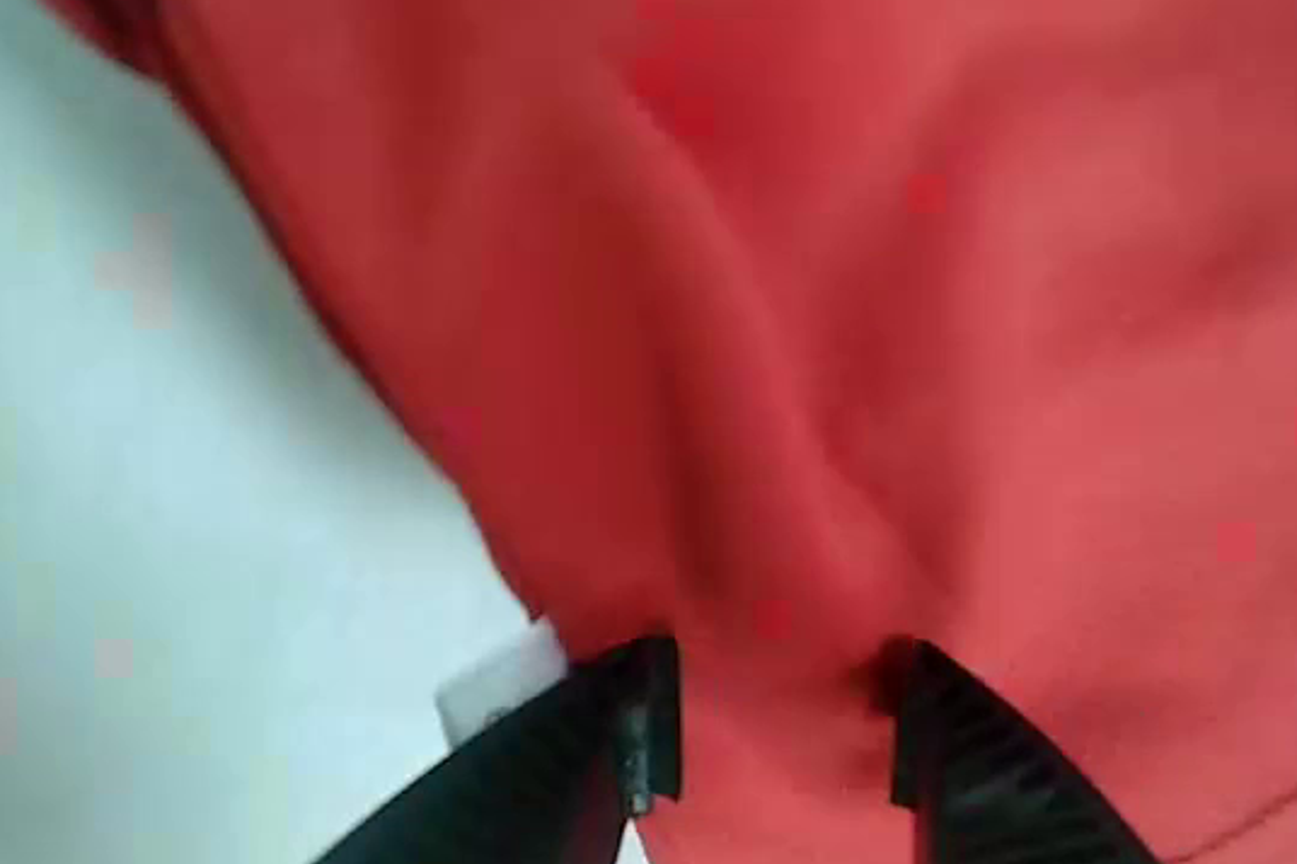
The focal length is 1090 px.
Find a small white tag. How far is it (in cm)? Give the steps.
Pixel: (523, 669)
Edge pixels: (444, 720), (559, 644)
Span in pixels = sqrt((559 - 444)^2 + (720 - 644)^2) = 138 px
Actual span: about 1.8 cm
Distance from the camera = focal length * actual span / span in pixels = 1090 * 1.8 / 138 = 14.2 cm
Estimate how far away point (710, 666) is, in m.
0.142
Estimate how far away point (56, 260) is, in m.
0.126
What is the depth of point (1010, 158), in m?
0.134
